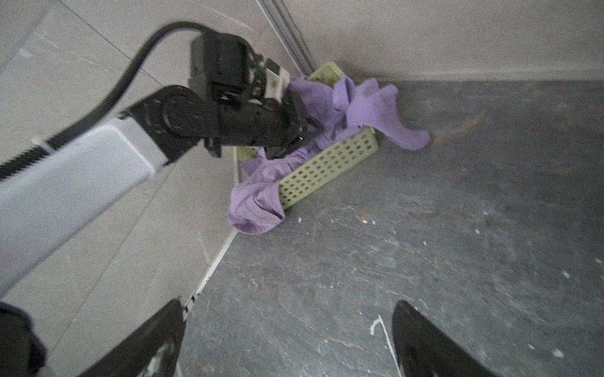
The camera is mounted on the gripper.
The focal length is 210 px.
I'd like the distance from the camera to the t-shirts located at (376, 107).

Looks like 312 millimeters.

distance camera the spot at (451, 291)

Depth: 251 millimeters.

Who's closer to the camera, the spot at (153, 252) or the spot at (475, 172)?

Going with the spot at (475, 172).

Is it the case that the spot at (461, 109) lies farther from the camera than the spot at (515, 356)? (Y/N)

Y.

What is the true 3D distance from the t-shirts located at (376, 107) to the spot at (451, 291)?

Approximately 244 millimeters.

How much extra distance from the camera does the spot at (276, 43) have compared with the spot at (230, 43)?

Depth difference is 277 millimeters.

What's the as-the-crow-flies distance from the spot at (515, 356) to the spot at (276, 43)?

It comes to 631 millimeters.

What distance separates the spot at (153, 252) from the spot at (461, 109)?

Roughly 665 millimeters.

